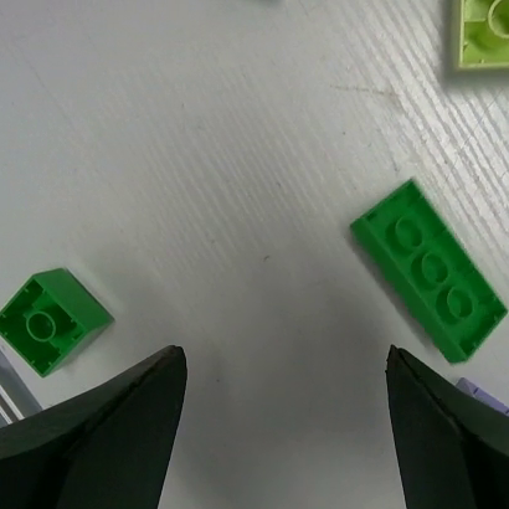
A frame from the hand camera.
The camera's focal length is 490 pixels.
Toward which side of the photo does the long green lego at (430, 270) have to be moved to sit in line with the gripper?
left

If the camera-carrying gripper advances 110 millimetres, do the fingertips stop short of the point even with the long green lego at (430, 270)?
nope

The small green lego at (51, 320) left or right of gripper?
left

